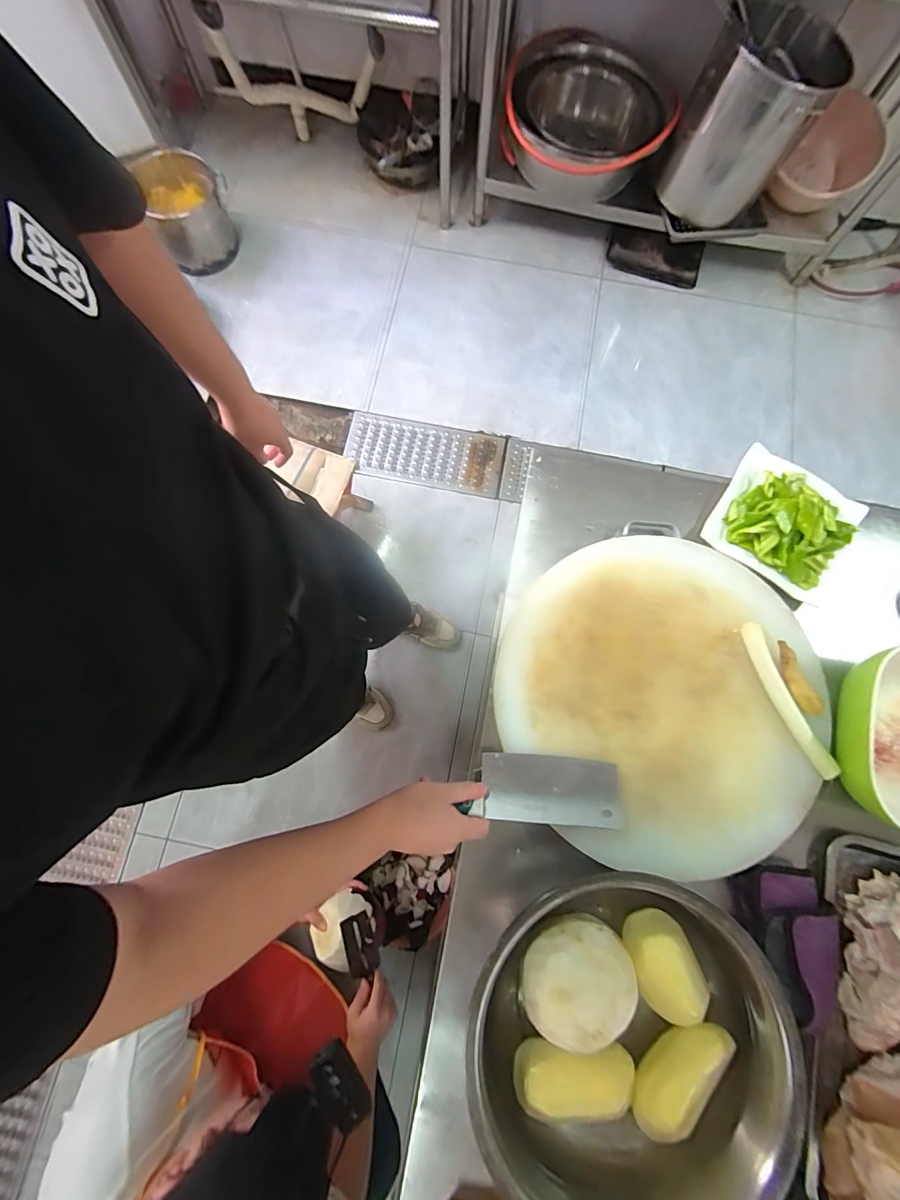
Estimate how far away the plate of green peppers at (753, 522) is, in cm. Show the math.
Opposite edges: (725, 489), (840, 556)
Actual size ~ 20.7 cm
Size in pixels = sqrt((840 - 725)**2 + (556 - 489)**2) = 133 px
Focal length ~ 430 px
Distance from the camera = focal length * actual size / size in pixels = 430 * 20.7 / 133 = 66.9 cm
